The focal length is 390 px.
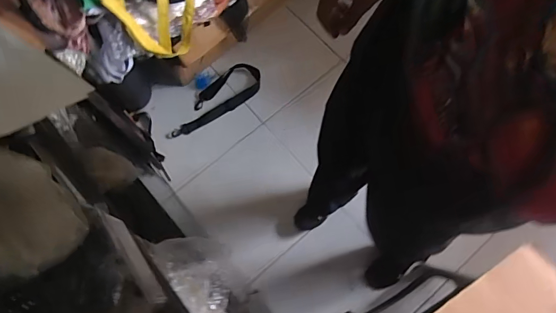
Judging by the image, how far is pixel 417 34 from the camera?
46.1 centimetres

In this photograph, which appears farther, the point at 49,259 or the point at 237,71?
the point at 237,71

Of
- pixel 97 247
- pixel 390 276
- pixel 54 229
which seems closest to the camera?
pixel 54 229

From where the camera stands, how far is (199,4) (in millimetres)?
1096

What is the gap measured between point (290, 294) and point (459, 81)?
3.183ft

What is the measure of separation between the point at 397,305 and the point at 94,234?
0.915m

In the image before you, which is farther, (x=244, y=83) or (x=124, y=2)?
(x=244, y=83)

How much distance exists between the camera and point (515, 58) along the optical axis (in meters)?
0.336

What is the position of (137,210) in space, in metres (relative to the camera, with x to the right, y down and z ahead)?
(-0.224, 0.085, 0.625)

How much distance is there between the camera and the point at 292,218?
1277 mm

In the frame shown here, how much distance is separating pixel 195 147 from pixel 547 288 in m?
1.088

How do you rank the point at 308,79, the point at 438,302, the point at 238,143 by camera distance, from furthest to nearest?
1. the point at 308,79
2. the point at 238,143
3. the point at 438,302

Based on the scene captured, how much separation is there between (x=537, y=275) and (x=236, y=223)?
0.834 m

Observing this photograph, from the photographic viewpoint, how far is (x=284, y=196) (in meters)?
1.316

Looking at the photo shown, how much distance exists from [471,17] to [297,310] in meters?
1.040

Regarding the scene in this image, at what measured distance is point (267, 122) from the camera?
1.412m

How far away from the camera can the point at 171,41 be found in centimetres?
110.4

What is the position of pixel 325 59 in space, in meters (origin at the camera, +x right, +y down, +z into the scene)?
(0.185, -0.379, 1.541)

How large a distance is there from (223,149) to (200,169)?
107 millimetres

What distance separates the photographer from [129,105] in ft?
4.529

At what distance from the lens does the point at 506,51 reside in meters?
0.342

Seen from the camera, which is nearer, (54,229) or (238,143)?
(54,229)

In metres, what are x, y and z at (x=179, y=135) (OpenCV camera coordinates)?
(-0.350, -0.076, 1.401)
